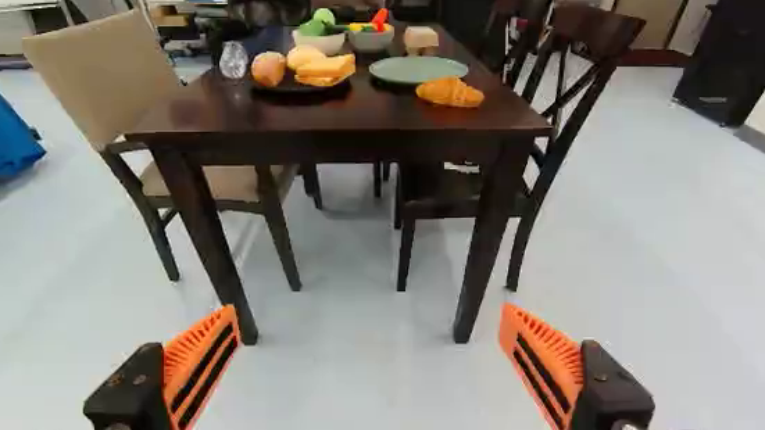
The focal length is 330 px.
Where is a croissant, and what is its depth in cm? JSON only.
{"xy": [449, 90], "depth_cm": 66.7}
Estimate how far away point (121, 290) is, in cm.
122.4
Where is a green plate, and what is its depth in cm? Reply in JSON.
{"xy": [413, 70], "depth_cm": 87.7}
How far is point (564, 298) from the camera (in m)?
1.21
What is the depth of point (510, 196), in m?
0.71
